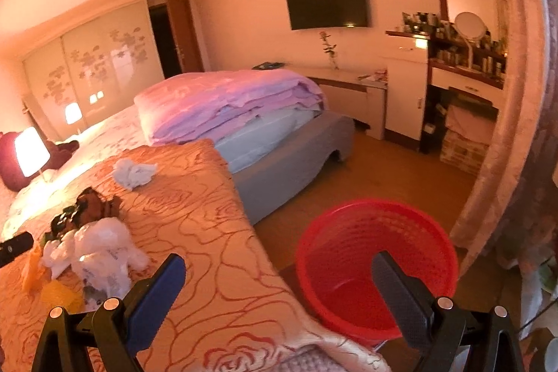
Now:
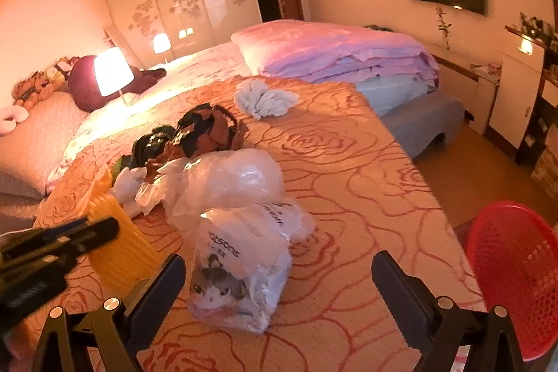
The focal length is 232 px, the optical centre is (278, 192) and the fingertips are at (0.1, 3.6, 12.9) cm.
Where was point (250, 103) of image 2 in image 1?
[122, 179]
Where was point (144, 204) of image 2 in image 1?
[60, 264]
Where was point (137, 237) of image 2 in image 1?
[61, 289]
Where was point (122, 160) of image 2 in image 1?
[45, 236]
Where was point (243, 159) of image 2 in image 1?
[102, 225]
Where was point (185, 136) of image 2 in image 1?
[75, 214]
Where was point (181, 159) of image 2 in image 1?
[73, 230]
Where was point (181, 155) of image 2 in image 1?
[74, 228]
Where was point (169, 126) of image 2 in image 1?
[72, 206]
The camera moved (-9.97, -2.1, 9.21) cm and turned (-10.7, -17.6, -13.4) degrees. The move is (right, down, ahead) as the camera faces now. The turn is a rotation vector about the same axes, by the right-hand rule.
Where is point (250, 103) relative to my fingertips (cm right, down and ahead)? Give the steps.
Match in image 1: (122, 179)
Lens distortion: too large to triangulate
Depth: about 29.2 cm
Right of the camera: about -3.8 cm
Down from the camera: about -11.8 cm
From the fingertips = (right, down, depth) - fingertips = (-3.8, -11.8, 29.2) - (0.1, 3.6, 12.9) = (-3.9, -15.4, 16.3) cm
Would closing now pinch that exact spot? no
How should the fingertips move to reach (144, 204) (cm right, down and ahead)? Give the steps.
Match in image 1: (60, 264)
Lens distortion: too large to triangulate
Depth: about 14.6 cm
Right of the camera: about -9.6 cm
Down from the camera: about 0.8 cm
From the fingertips = (right, down, depth) - fingertips = (-9.6, 0.8, 14.6) - (0.1, 3.6, 12.9) = (-9.7, -2.8, 1.7) cm
Would closing now pinch that exact spot? no
